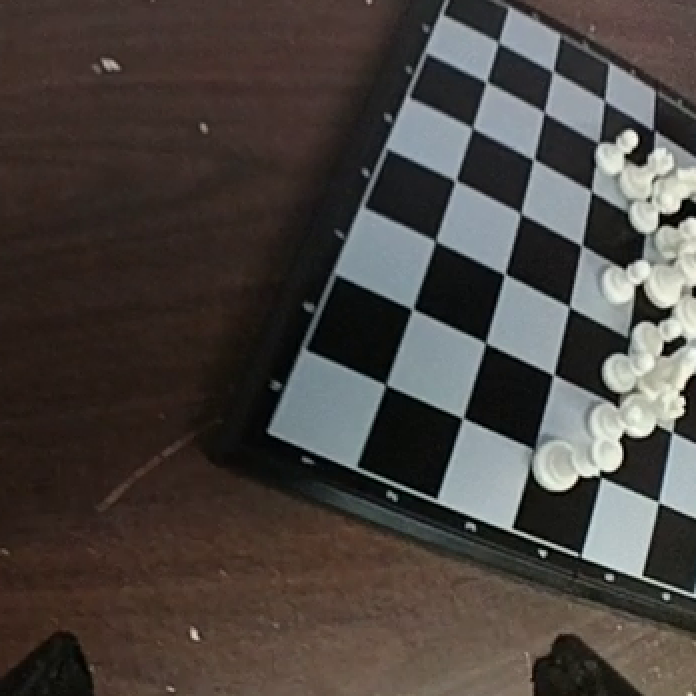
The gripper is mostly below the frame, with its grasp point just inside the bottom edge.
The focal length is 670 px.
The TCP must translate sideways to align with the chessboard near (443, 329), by forty-eight millimetres right.
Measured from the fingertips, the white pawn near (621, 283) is two hundred thirty-five millimetres away.
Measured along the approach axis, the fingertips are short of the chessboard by one hundred sixty-five millimetres.
